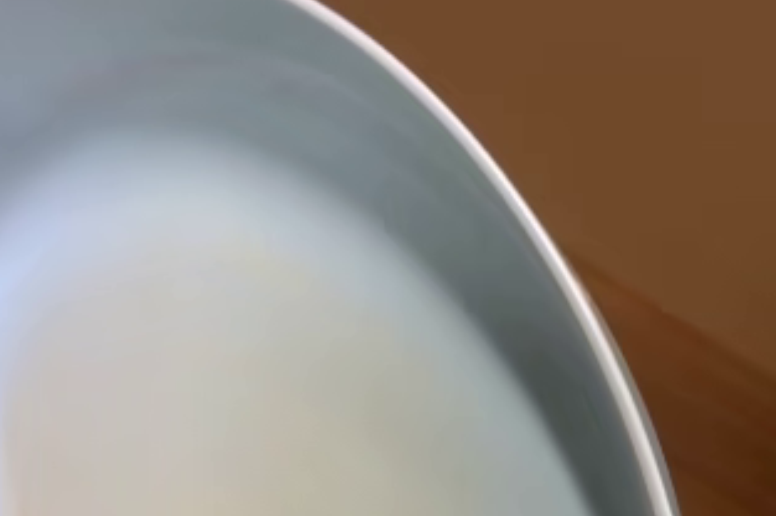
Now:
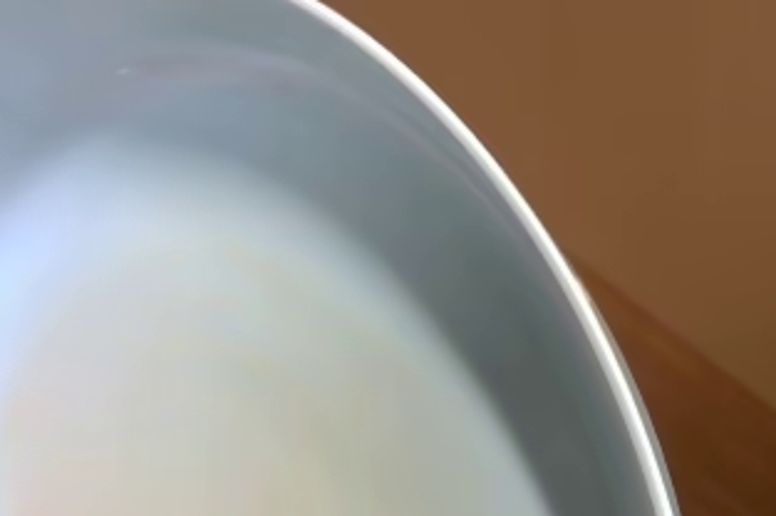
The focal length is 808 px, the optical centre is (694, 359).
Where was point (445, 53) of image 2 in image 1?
[485, 103]
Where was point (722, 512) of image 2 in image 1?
out of view
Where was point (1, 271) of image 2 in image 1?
[5, 398]
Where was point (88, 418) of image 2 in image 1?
out of view
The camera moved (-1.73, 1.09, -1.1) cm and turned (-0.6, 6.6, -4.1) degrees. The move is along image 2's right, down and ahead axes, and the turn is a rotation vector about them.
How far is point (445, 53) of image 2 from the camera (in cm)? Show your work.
Same point in image 1: (485, 103)
Lens distortion: small
Without the rotation = (485, 103) rotated by (0.6, -6.6, 4.1) degrees = (402, 66)
Disparity in x = 402 - 445 = -43 px
Pixels from centre = 402 - 694 = -292 px
Depth = (focal length * move right - pixels from centre * move ahead) / disparity = (808 * (-1.73) - (-292) * (-1.1)) / (-43) = (-1397.84 - 321.2) / (-43) = -1719.04 / (-43) = 40.0 cm
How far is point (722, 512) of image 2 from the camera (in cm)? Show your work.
Same point in image 1: out of view, so can't triangulate
Estimated depth: about 57.1 cm
